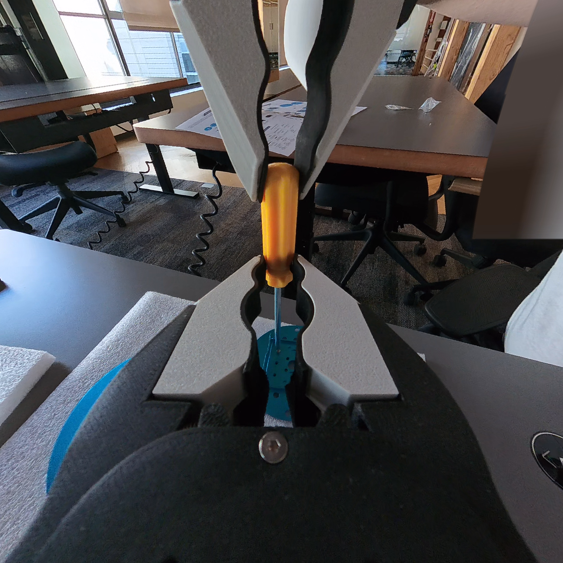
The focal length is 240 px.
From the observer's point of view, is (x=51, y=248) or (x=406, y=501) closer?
(x=406, y=501)

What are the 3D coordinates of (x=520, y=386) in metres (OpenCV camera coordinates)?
(0.186, 0.082, 0.187)

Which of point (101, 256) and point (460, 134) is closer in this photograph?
point (101, 256)

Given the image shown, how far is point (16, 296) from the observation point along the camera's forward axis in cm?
27.1

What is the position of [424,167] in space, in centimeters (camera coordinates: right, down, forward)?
(23.6, -18.7, 39.4)

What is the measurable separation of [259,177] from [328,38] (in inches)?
1.92

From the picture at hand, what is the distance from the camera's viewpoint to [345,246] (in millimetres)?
1496

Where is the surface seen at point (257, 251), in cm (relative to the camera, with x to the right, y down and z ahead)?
(-14.6, -18.1, 145.8)

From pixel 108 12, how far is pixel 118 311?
15.642 ft

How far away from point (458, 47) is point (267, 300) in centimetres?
573.6

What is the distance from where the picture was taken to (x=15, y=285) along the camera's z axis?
11.13 inches

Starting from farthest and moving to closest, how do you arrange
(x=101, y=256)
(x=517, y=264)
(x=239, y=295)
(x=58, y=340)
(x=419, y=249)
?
1. (x=419, y=249)
2. (x=517, y=264)
3. (x=101, y=256)
4. (x=58, y=340)
5. (x=239, y=295)

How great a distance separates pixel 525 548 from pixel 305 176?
0.380ft

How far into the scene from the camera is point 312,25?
0.089 metres

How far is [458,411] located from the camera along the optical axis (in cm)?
6.0

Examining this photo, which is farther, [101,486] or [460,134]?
[460,134]

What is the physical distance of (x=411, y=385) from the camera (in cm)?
6.6

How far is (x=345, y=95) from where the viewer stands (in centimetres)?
8.5

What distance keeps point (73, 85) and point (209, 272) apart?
1197 mm

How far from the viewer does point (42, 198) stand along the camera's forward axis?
2.037m

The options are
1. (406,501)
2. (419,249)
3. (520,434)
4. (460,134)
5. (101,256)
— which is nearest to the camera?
(406,501)

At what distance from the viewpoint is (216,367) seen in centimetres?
7.1

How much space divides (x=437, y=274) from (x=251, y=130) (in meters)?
1.481
